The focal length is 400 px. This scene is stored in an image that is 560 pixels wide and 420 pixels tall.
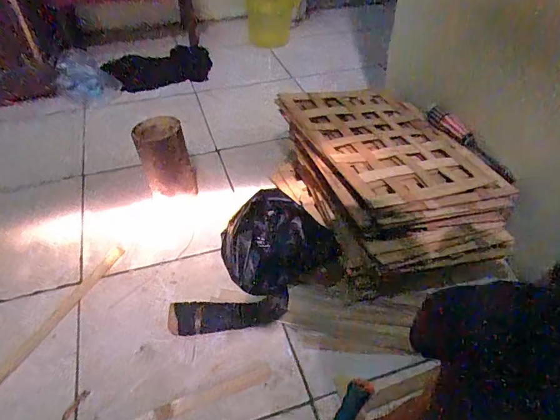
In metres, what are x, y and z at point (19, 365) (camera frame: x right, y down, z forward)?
(-0.359, 0.214, 0.551)

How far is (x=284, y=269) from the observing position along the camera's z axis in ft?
2.080

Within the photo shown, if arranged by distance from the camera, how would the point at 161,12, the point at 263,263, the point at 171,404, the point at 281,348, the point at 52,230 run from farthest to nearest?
the point at 161,12 → the point at 52,230 → the point at 263,263 → the point at 281,348 → the point at 171,404

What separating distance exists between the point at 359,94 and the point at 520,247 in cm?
40.0

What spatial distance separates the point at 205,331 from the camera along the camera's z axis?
23.24 inches

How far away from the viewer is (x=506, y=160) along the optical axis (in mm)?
663

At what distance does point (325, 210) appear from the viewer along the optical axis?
700 millimetres

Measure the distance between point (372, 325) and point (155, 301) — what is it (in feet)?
1.121

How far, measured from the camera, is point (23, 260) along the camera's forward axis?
2.249 ft

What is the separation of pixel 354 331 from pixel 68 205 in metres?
0.566

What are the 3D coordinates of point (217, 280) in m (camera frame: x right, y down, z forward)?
(-0.102, 0.116, 0.660)

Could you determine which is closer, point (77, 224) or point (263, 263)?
point (263, 263)

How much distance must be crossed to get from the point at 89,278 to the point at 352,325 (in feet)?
1.397

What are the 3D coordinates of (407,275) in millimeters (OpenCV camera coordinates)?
(189, 97, 595)

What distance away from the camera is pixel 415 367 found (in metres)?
0.552

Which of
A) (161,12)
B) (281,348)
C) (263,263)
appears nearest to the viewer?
(281,348)

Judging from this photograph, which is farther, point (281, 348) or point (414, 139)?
point (414, 139)

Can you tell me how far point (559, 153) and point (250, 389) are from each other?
0.571 metres

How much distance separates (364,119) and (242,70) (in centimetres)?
58.3

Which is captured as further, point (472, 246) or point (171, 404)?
point (472, 246)

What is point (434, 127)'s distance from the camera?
72.7cm

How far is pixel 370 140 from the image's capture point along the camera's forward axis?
26.73 inches

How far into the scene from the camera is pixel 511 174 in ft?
2.141
